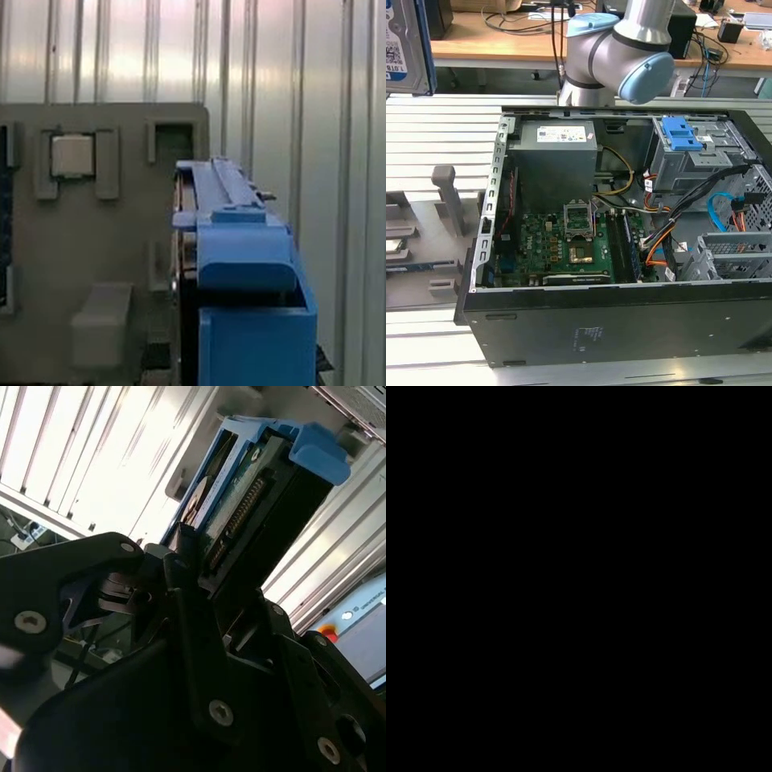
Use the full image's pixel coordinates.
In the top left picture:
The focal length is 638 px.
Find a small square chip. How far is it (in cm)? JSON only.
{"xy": [74, 156], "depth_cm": 49.3}
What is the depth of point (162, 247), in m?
0.50
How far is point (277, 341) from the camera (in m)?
0.11
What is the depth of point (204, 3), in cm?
52.4
